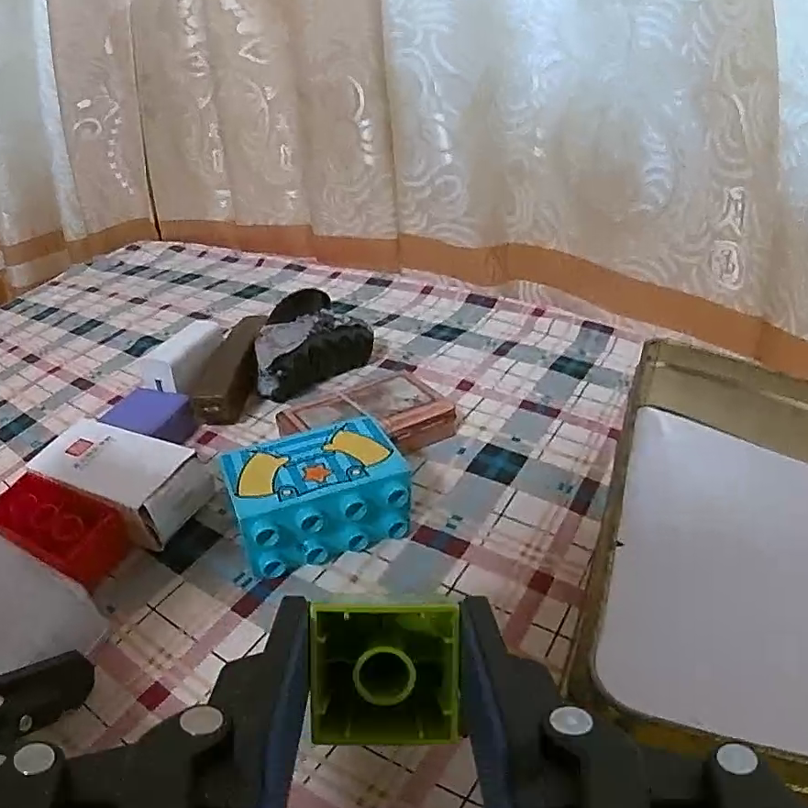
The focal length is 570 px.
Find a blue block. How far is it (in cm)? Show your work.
Location: (315, 495)
Opposite edges: (237, 519), (409, 468)
Apparent size = √((409 − 237)² + (519 − 468)²) = 179 px
Actual size ≈ 6.2 cm
Distance from the camera = focal length × actual size / apparent size = 570 × 6.2 / 179 = 19.7 cm
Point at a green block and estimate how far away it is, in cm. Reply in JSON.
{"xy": [385, 666], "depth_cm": 11.6}
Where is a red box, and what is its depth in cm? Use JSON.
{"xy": [70, 529], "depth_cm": 19.1}
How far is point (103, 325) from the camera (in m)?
0.391
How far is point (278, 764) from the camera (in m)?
0.075
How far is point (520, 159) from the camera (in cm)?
35.2
